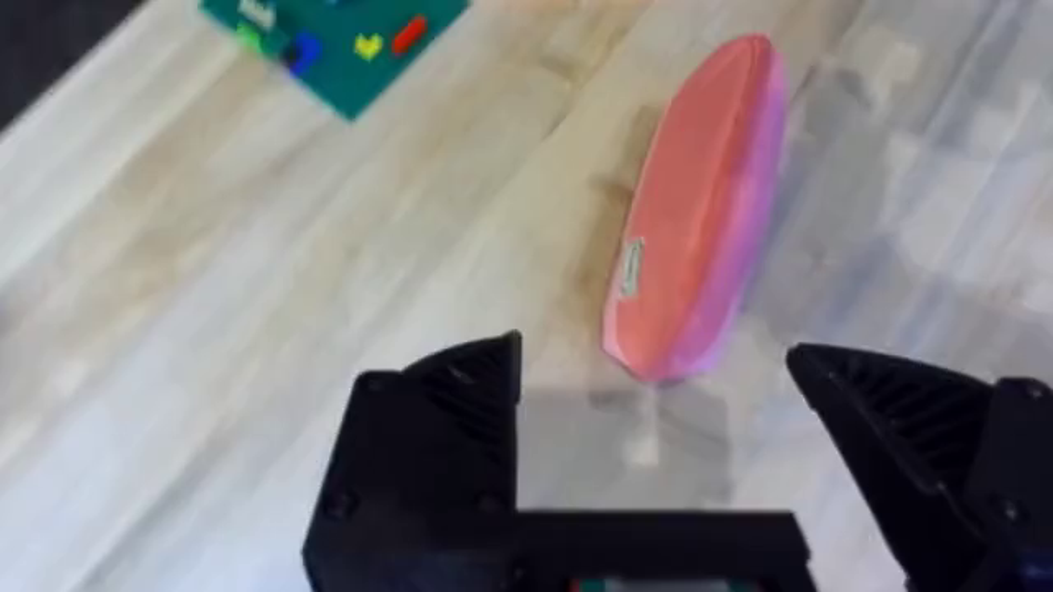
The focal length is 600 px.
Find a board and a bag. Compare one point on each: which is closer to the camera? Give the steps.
Board: at (338, 40), depth ≈ 44.5 cm
Bag: at (700, 208), depth ≈ 32.4 cm
Comparison: 32.4 < 44.5
Closer: bag
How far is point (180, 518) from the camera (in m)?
0.370
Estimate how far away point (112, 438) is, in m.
0.380
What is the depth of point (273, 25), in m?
0.440
